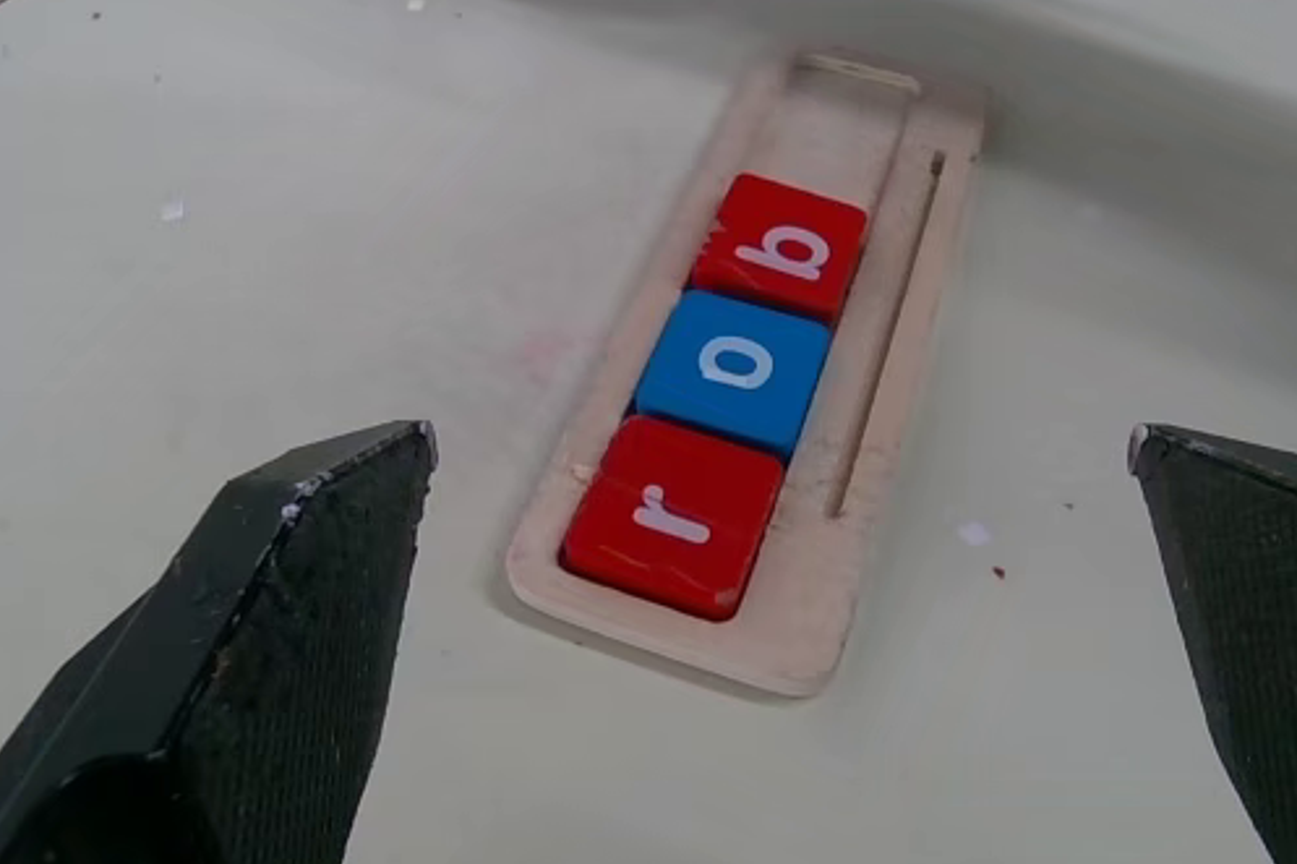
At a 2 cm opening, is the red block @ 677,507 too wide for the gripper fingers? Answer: yep
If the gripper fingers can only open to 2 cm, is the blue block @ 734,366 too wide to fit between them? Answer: yep
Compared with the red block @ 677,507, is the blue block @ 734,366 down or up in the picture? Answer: up
